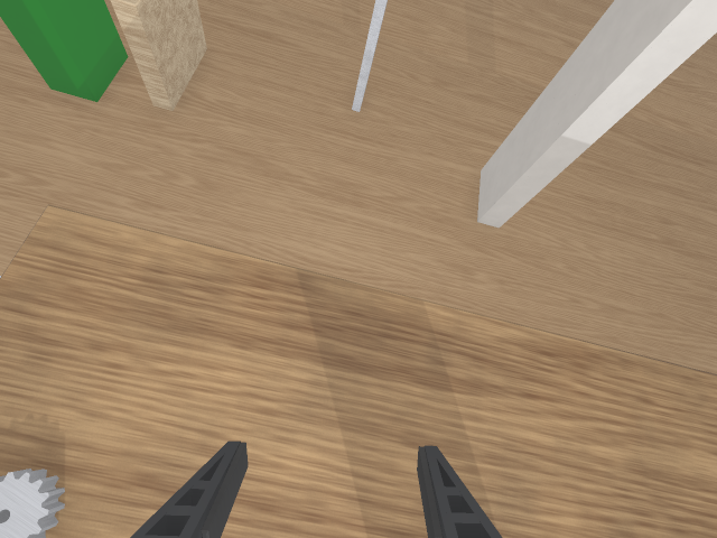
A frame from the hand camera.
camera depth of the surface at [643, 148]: 6 feet
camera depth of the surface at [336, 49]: 6 feet
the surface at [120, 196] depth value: 4 feet
